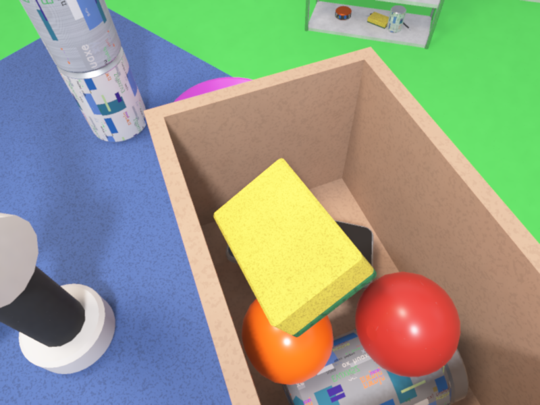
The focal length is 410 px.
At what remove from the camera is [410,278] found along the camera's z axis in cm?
26.6

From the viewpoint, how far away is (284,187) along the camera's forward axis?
0.271 meters

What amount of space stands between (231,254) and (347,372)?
0.148m

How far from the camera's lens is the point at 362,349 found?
303 mm

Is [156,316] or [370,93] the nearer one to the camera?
[370,93]

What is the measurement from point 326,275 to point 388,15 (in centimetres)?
229.3

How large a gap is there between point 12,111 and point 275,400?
519mm

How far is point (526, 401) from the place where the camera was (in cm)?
28.6

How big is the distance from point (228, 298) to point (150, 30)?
84.77 inches

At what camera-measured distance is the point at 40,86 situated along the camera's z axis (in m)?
0.599

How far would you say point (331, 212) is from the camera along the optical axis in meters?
0.459

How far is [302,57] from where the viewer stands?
2.037 m

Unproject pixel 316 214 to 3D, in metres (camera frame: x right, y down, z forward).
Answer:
(0.028, 0.007, 0.249)

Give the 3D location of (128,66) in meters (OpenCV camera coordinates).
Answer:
(-0.167, -0.160, 0.482)

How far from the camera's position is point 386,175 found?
1.232 feet

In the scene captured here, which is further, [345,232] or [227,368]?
[345,232]

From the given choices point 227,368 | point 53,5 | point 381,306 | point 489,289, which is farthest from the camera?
point 53,5
